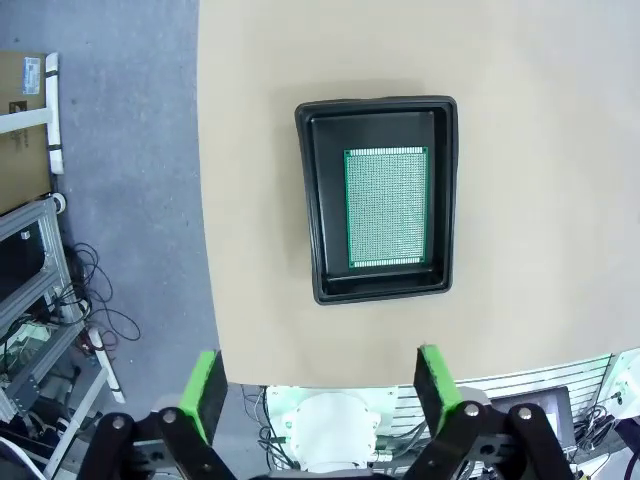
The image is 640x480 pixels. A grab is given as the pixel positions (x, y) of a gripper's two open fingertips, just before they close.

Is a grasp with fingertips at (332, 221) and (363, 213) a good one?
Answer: No

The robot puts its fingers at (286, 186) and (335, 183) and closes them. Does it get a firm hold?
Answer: Yes

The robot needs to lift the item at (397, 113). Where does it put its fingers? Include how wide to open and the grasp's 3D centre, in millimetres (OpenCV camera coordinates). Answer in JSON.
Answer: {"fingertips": [[414, 196], [466, 191]], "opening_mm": 54, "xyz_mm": [117, -49, 334]}

